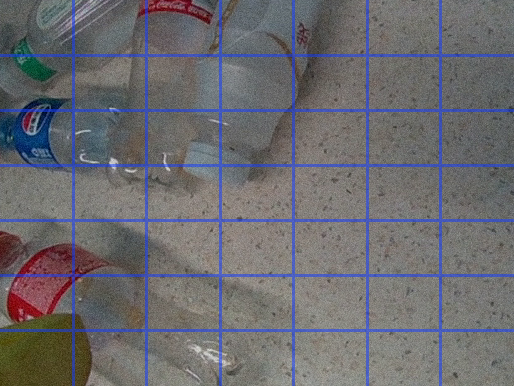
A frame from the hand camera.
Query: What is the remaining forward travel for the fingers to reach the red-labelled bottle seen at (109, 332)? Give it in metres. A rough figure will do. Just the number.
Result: 0.13
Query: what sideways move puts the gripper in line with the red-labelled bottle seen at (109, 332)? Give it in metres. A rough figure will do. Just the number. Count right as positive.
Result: -0.12
